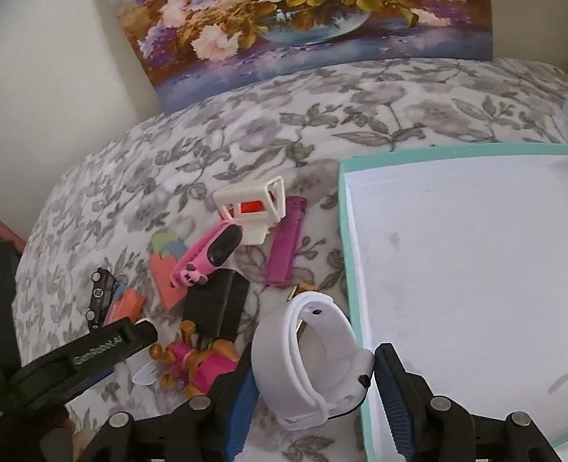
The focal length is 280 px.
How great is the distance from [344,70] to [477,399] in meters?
0.435

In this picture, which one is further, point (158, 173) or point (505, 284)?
point (158, 173)

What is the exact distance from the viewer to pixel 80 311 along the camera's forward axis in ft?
0.957

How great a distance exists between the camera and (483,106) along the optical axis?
0.836 ft

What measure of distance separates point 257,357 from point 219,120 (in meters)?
0.384

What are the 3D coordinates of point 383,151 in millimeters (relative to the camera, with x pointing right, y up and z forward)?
(94, 80, 256)

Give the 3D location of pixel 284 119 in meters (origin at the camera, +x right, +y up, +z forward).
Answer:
(-0.002, 0.141, 0.338)

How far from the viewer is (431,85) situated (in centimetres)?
30.1

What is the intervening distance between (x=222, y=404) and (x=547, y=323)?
0.678ft

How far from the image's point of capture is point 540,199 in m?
0.171

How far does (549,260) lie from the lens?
0.144 meters

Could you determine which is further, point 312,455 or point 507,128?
point 507,128

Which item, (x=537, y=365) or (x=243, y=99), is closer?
(x=537, y=365)

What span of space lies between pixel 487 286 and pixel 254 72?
0.452m

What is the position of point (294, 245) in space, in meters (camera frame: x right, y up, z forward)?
(0.008, -0.011, 0.224)

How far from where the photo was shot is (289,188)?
0.874 ft

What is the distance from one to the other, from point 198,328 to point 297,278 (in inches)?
3.32

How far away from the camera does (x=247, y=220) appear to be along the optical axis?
0.231 meters

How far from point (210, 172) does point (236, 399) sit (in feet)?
0.951

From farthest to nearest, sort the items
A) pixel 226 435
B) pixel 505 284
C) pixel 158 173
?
pixel 158 173 > pixel 505 284 > pixel 226 435

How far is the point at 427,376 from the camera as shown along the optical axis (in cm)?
14.1

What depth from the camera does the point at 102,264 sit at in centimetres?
32.0

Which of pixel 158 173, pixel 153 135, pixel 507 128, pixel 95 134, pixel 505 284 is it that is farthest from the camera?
pixel 95 134
